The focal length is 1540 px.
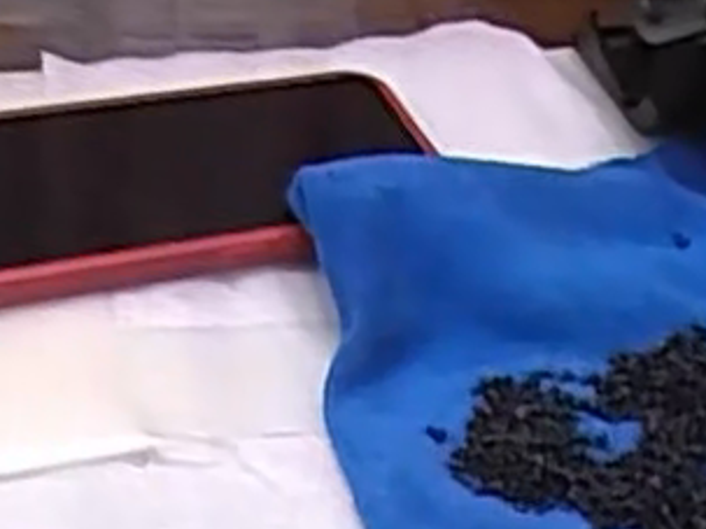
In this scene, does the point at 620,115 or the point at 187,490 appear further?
the point at 620,115

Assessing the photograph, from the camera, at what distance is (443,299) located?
406mm

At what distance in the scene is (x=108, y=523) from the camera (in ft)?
1.179

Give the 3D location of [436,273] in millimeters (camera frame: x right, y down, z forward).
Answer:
(22, 2, 407)

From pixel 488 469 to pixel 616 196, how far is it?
0.112 metres

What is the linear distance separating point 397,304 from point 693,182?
0.387ft

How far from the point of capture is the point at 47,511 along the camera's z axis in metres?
0.361

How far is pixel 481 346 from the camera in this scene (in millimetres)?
407

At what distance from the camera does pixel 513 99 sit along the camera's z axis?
515 millimetres

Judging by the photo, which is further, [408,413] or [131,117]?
[131,117]

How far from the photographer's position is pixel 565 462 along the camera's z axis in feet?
1.252

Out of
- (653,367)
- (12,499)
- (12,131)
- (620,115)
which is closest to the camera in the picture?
(12,499)

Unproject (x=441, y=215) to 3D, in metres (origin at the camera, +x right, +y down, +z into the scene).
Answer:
(0.024, -0.013, 0.410)

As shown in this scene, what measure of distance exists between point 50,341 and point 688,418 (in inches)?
6.59

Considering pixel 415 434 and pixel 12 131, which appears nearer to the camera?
pixel 415 434

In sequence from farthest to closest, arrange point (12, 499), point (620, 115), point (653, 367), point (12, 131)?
point (620, 115)
point (12, 131)
point (653, 367)
point (12, 499)

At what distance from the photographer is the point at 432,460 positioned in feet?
1.243

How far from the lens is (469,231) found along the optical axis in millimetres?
415

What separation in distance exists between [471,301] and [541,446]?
0.045 m

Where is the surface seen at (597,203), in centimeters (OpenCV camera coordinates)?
(7.2, -1.8, 44.9)

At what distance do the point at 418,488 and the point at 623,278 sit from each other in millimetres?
99

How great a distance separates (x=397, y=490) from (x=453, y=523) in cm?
1.6

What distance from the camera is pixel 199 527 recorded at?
14.24 inches
